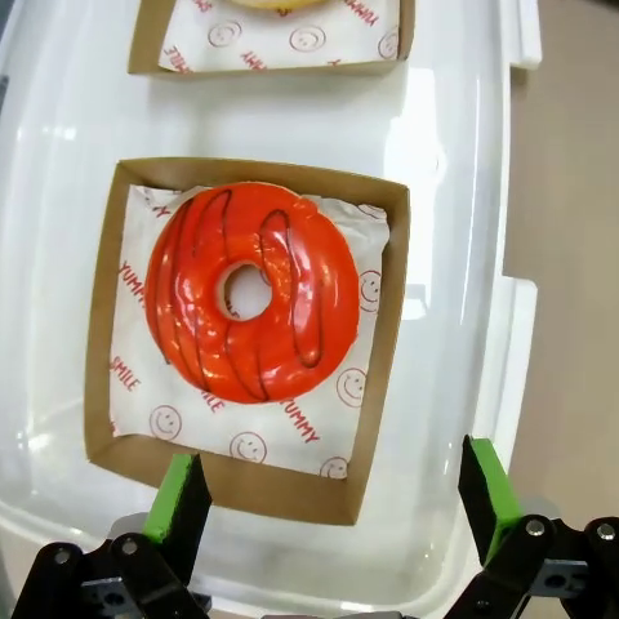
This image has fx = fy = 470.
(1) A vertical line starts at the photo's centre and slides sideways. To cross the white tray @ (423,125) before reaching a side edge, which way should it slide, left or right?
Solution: right
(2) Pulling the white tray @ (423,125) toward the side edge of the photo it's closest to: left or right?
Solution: right
